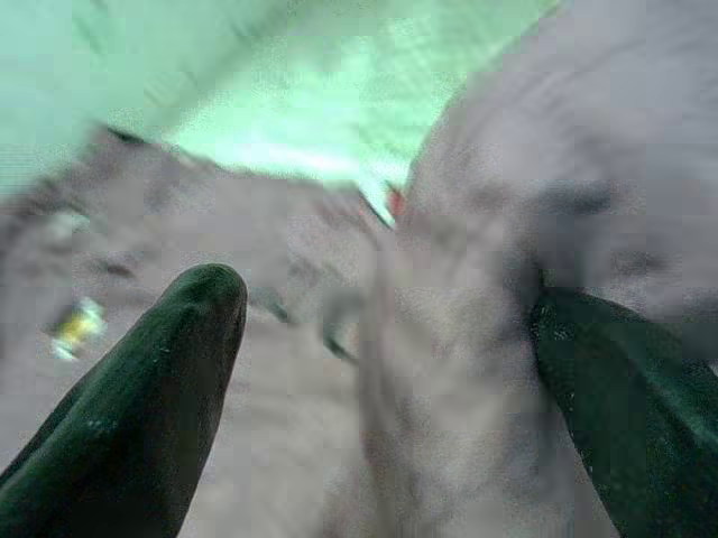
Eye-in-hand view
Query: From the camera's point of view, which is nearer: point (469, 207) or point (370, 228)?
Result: point (469, 207)
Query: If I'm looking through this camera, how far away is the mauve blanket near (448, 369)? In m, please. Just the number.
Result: 0.100
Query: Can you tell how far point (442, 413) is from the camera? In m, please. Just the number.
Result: 0.099
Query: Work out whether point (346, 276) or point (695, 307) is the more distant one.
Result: point (346, 276)
